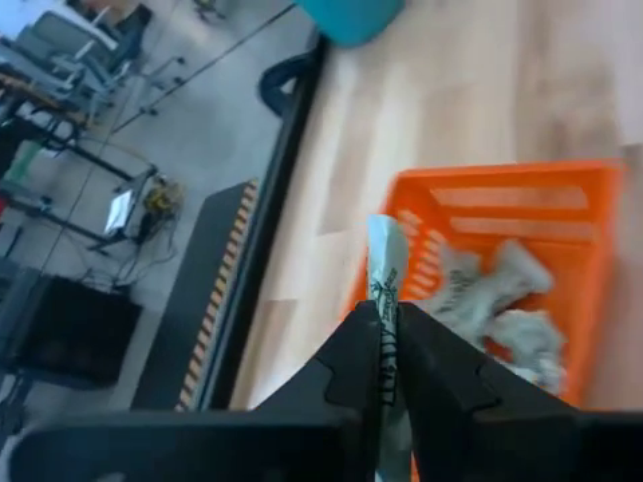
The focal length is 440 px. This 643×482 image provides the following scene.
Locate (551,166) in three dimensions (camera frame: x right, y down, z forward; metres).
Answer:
(0.097, -0.031, 0.177)

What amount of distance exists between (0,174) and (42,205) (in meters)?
0.773

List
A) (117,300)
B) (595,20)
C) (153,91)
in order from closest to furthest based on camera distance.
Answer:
(595,20)
(117,300)
(153,91)

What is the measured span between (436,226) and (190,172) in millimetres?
2863

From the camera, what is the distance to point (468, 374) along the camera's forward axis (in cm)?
6.7

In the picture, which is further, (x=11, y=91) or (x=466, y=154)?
(x=11, y=91)

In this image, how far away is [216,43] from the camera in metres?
3.838

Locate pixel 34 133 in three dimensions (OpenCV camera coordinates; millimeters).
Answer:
(-1998, -752, 3136)

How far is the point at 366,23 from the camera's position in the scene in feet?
1.384

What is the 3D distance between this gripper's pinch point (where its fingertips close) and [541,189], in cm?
13.6

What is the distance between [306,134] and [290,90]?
7.1 centimetres

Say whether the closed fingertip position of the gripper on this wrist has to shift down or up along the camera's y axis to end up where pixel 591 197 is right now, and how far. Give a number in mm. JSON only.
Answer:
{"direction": "up", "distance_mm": 38}

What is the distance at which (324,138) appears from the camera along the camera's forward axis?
0.412 m

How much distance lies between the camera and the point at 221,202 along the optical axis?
239.6 cm

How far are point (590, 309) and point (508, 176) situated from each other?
7.2 cm

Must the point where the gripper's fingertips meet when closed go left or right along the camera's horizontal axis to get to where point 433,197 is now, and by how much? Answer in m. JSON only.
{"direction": "right", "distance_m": 0.044}

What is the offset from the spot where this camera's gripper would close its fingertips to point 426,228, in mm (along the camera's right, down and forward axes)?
(44, -28, 138)

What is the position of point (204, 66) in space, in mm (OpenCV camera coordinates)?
(-987, -1482, 3747)

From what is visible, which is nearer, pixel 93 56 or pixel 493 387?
pixel 493 387

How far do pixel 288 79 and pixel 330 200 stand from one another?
0.619ft

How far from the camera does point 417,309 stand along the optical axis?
99 millimetres

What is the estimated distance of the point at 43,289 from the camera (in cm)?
217.1

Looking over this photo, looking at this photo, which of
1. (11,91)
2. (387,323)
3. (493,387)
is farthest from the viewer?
(11,91)

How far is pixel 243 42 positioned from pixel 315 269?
3.483 m

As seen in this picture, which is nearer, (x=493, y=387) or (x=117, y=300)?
(x=493, y=387)

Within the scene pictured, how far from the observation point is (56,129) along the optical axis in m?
3.491

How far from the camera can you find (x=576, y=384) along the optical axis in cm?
13.8
